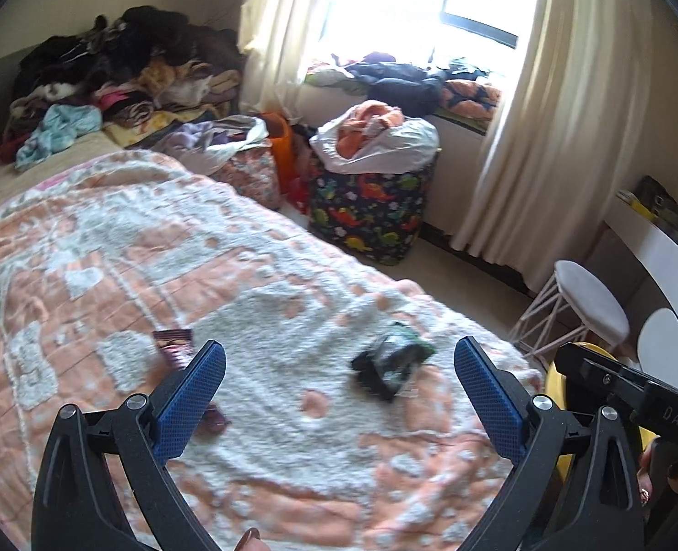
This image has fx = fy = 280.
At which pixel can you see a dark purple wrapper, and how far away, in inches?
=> (174, 345), 6.8 inches
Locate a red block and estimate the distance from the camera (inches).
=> red block not visible
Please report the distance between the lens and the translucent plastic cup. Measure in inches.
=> not in frame
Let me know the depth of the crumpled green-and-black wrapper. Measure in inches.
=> 8.4 inches
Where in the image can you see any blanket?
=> (108, 251)
